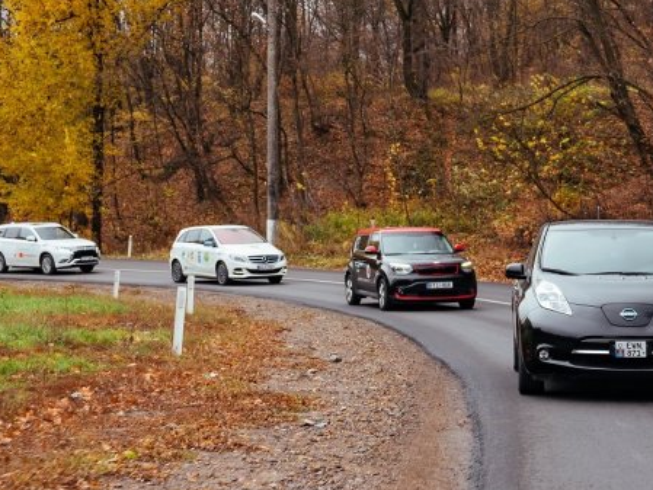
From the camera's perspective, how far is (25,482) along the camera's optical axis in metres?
7.01

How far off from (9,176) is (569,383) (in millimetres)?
35634

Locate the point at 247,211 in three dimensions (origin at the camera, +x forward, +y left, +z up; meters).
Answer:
(44.84, 3.21, 1.37)

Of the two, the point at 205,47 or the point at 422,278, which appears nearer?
the point at 422,278

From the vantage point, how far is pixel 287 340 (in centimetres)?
1691

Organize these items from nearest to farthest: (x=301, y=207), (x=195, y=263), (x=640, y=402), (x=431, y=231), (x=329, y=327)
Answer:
(x=640, y=402), (x=329, y=327), (x=431, y=231), (x=195, y=263), (x=301, y=207)

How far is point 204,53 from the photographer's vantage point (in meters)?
45.7

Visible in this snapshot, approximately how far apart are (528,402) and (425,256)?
11.6 metres

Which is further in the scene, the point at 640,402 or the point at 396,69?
the point at 396,69

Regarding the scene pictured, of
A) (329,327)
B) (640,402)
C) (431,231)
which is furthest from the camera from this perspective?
(431,231)

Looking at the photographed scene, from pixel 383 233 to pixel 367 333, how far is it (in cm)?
511

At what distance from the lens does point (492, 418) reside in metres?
9.60

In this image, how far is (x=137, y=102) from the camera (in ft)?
161

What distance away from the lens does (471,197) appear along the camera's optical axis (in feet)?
120

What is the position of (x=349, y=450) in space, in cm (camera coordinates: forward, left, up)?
(852, -18, -158)

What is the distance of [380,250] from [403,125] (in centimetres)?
2302

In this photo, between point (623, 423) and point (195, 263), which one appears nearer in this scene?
point (623, 423)

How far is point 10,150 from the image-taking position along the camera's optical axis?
130ft

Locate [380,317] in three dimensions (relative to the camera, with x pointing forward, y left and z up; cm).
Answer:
(2031, -99, -134)

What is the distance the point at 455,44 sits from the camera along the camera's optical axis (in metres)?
47.3

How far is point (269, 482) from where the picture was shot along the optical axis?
7321mm

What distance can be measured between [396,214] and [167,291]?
41.3ft

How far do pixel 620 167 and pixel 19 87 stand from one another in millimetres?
21134
